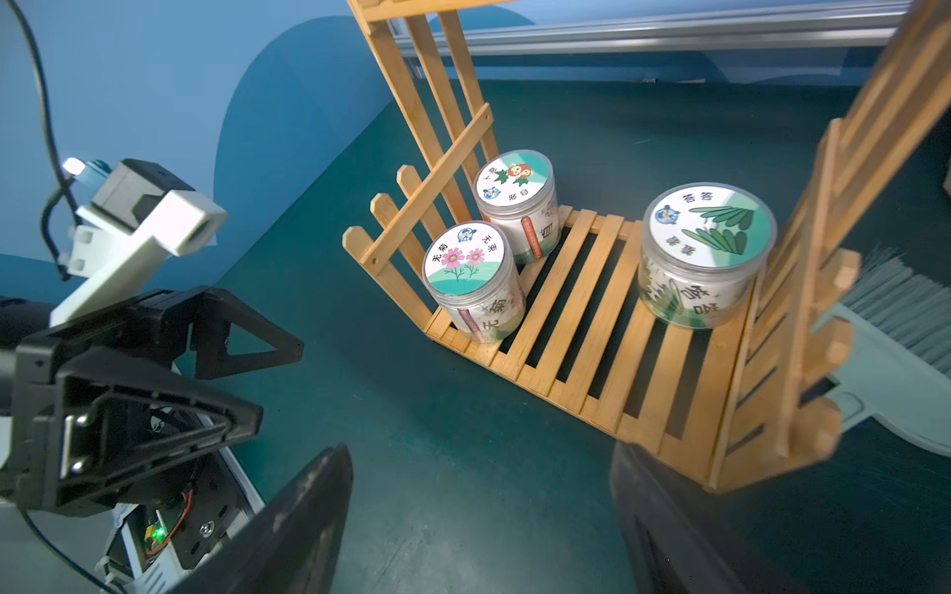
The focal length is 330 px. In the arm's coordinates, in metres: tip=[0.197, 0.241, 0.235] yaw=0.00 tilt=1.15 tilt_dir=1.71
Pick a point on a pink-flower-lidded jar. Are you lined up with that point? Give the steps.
Pink-flower-lidded jar: at (470, 275)
Spot straight below the gripper: (563, 526)
Gap right in the picture ≈ -0.043 m
Gap up in the picture ≈ 0.164 m
Picture right, in the arm's axes = (cos(yaw), sin(yaw)) = (cos(0.00), sin(0.00)) = (1.000, 0.000)
Picture up, in the arm's axes = (-sin(yaw), cos(yaw)) = (0.000, 1.000)
Move = gap right · picture right + gap up · picture up = -0.043 · (1.000, 0.000) + 0.164 · (0.000, 1.000) = (-0.043, 0.164) m
New position = tip + move = (0.197, 0.241) + (-0.043, 0.164) = (0.154, 0.405) m
Distance to move = √((-0.043)² + 0.164²) = 0.170 m
Lined up (within 0.02 m)? 0.170 ≥ 0.02, so no
